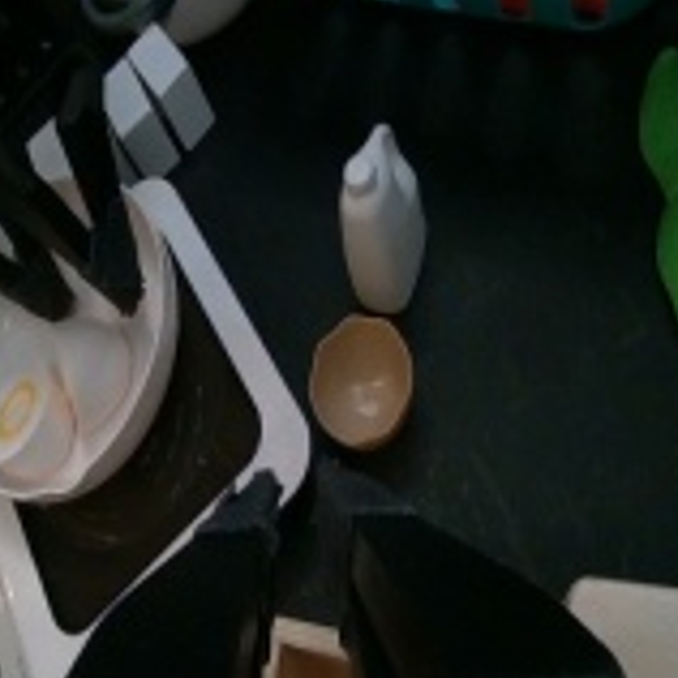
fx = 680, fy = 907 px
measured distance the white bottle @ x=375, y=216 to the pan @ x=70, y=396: 0.138 meters.
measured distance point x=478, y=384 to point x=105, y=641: 0.240 meters.
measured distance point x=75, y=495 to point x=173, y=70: 0.176 meters.
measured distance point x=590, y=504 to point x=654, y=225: 0.098 meters.
